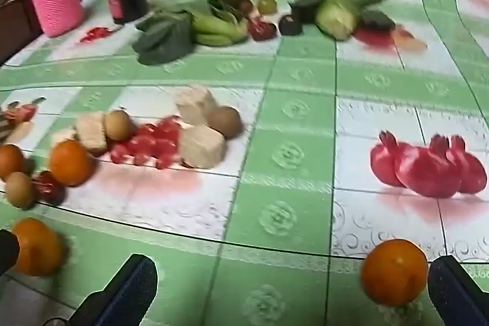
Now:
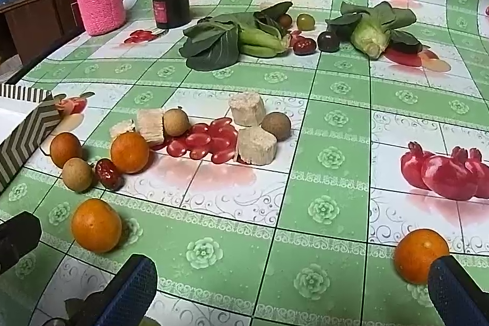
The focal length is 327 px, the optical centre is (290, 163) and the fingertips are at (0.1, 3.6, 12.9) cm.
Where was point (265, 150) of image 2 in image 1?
[210, 151]
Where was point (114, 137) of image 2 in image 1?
[53, 146]
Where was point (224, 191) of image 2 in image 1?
[167, 200]
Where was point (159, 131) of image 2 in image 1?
[101, 136]
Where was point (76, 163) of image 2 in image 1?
[17, 177]
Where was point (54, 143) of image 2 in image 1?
out of view
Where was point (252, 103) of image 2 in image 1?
[198, 98]
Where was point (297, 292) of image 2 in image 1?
[246, 319]
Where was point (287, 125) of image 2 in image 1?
[236, 120]
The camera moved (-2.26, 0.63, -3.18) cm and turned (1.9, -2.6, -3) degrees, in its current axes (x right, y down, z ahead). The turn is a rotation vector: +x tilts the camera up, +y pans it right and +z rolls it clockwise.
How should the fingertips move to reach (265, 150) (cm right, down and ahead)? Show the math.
Same point in image 1: (210, 151)
Lens distortion: small
Corrected for the turn = (210, 151) rotated by (-1.9, 2.6, 3) degrees = (226, 158)
Parallax in x = 226 - 265 = -39 px
Pixels from centre = 226 - 290 = -64 px
Depth = (focal length * move right - pixels from centre * move ahead) / parallax = (327 * (-2.26) - (-64) * (-3.18)) / (-39) = (-739.02 - 203.52) / (-39) = -942.54 / (-39) = 24.2 cm
Right of the camera = (x - centre x) * depth / focal length = (265 - 290) * 24.2 / 327 = -1.9 cm
Down from the camera = (y - centre y) * depth / focal length = (150 - 163) * 24.2 / 327 = -1.0 cm
From the fingertips = (right, down, depth) - fingertips = (-1.9, -1.0, 24.2) - (0.1, 3.6, 12.9) = (-2.0, -4.6, 11.3) cm
Would closing now pinch that exact spot? no
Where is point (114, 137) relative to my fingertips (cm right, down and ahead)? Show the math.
Same point in image 1: (53, 146)
Lens distortion: too large to triangulate
Estimated depth ~ 23.2 cm
Right of the camera ~ -14.0 cm
Down from the camera ~ -2.1 cm
From the fingertips = (right, down, depth) - fingertips = (-14.0, -2.1, 23.2) - (0.1, 3.6, 12.9) = (-14.1, -5.7, 10.3) cm
Would closing now pinch that exact spot? no
